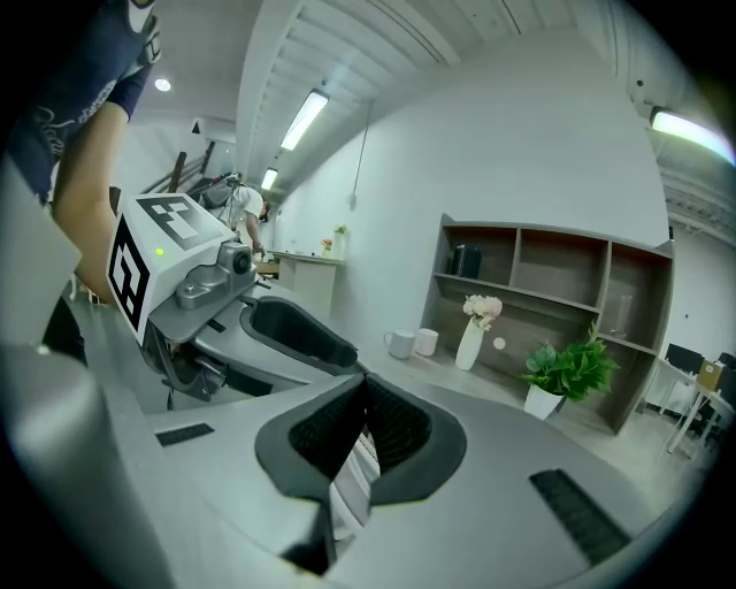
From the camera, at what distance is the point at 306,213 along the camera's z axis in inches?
96.89

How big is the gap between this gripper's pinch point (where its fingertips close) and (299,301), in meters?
0.088

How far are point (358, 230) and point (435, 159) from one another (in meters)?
0.817

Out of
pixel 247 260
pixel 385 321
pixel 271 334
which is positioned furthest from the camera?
pixel 385 321

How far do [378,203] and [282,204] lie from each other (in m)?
3.781

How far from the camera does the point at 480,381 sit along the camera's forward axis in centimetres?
52.8

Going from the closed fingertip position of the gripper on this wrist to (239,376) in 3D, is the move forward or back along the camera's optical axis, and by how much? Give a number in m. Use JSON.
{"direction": "back", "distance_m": 0.037}

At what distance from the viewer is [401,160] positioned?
3.581ft

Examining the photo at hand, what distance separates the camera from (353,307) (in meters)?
1.463

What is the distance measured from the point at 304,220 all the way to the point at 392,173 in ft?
5.882

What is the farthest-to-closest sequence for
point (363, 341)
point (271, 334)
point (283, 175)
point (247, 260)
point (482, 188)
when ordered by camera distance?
point (283, 175)
point (363, 341)
point (482, 188)
point (271, 334)
point (247, 260)

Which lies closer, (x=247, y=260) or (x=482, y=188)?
(x=247, y=260)

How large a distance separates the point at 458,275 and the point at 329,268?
876 mm

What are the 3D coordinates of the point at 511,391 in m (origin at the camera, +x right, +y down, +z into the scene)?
(0.504, 0.358, 0.461)

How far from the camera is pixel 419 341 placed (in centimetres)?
68.9

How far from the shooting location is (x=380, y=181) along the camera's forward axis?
1.271 metres

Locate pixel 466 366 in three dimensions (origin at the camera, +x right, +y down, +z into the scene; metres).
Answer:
(0.383, 0.298, 0.600)

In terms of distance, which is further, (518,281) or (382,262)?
(382,262)

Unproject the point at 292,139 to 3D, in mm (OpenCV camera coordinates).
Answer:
(-1030, -2038, 1786)

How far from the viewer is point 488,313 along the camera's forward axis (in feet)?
1.714

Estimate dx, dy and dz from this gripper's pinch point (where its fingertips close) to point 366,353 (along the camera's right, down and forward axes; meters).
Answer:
(-0.004, 0.189, 0.538)

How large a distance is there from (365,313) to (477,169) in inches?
46.75

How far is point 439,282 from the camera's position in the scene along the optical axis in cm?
78.3

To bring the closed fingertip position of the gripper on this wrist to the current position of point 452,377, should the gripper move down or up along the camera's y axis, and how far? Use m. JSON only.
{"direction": "down", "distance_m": 0.258}

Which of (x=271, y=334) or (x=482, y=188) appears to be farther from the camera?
(x=482, y=188)

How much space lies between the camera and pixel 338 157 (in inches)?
73.27

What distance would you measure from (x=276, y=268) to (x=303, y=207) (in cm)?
149.3
